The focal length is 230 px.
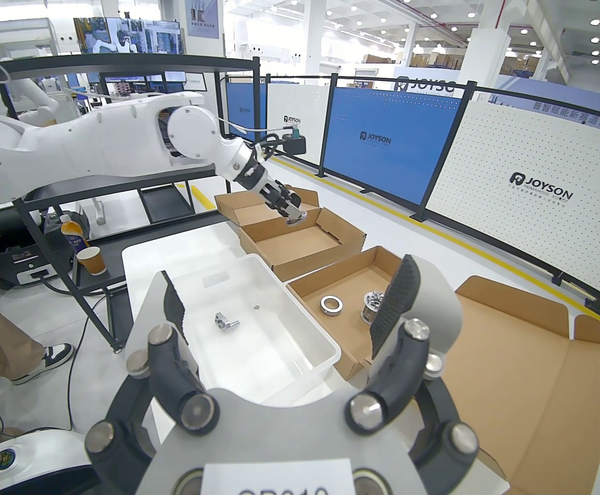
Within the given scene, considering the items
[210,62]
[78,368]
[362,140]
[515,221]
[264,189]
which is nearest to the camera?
[264,189]

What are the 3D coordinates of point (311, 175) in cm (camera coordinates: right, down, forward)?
(19.3, -83.3, 268.6)

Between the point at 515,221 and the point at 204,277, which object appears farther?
the point at 515,221

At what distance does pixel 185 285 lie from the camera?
47.2cm

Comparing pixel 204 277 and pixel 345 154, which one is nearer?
pixel 204 277

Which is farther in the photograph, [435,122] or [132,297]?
[435,122]

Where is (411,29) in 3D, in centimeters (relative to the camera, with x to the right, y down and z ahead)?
(226.6, -419.8, 397.4)

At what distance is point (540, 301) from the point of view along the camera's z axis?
1.186 feet

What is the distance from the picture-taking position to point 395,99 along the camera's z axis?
1.777m

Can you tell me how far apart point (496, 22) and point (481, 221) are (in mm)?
4080

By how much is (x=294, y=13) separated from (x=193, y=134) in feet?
16.013

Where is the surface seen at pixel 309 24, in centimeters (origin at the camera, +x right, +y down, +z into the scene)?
(22.1, -332.8, 316.0)

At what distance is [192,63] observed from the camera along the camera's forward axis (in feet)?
1.964

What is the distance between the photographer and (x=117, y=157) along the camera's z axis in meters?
0.323

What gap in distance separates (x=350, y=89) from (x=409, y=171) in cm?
96.6

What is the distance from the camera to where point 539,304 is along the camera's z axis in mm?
363

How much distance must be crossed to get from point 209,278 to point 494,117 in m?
1.908

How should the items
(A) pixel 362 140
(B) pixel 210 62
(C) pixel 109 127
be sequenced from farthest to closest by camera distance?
(A) pixel 362 140
(B) pixel 210 62
(C) pixel 109 127

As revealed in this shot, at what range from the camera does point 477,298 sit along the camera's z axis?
442 mm

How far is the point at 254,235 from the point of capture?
694 millimetres

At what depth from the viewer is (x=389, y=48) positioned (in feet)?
15.522

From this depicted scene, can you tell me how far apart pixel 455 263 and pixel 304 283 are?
140.6 cm

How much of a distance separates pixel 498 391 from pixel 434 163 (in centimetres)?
187.1
